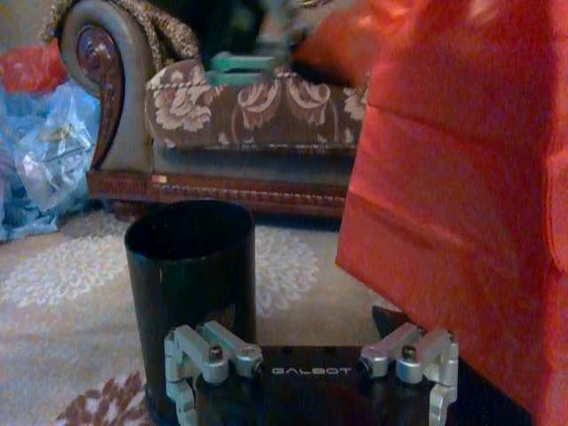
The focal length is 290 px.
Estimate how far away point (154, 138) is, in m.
0.96
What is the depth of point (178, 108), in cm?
91.6
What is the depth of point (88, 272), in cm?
87.9
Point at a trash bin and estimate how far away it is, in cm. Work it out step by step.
Location: (201, 286)
Edges: (137, 318), (254, 302)
Size in the image = √((254 - 137)² + (318 - 302)²) = 118 px
True size ≈ 19.2 cm
Depth = focal length × true size / size in the image = 290 × 19.2 / 118 = 47.2 cm
